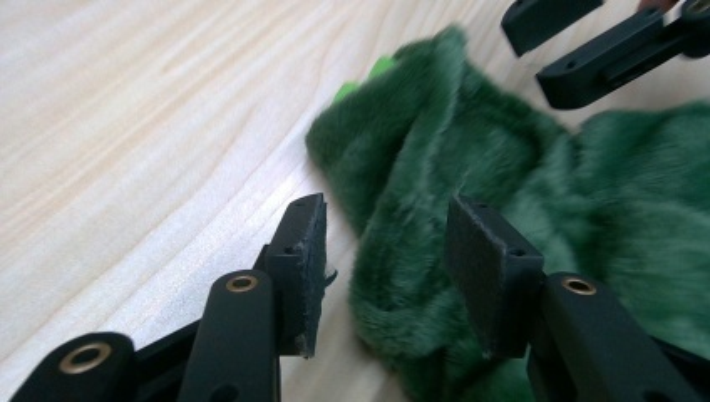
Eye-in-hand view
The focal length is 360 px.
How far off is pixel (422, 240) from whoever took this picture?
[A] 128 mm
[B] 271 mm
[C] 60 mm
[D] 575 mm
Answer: A
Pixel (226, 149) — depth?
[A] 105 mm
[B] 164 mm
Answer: B
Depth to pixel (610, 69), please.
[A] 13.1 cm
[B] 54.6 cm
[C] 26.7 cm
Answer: A
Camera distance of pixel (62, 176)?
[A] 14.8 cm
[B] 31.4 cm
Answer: A
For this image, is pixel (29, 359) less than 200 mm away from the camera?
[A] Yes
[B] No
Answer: A
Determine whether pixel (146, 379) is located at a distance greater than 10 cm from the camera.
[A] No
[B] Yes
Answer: A
